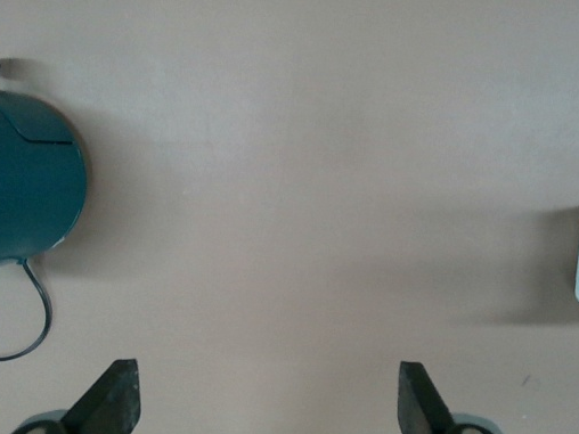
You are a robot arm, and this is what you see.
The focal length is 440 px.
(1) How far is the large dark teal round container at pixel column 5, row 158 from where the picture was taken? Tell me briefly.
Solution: Looks like 18.5 inches.
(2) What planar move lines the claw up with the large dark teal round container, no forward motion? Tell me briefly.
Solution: 11.9 inches left and 4.1 inches up.
